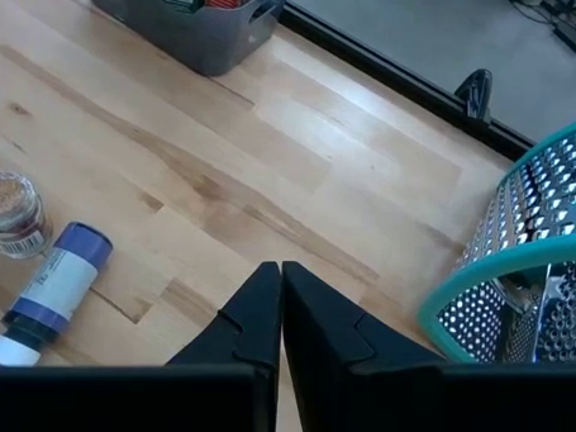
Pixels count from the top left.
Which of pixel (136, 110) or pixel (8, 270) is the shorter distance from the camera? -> pixel (8, 270)
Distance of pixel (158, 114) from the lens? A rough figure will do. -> 0.37 m
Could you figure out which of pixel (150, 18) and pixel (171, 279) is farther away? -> pixel (150, 18)
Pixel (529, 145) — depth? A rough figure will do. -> 0.45 m
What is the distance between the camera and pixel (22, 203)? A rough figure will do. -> 0.24 m
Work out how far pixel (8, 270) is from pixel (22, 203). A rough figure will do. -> 0.06 m
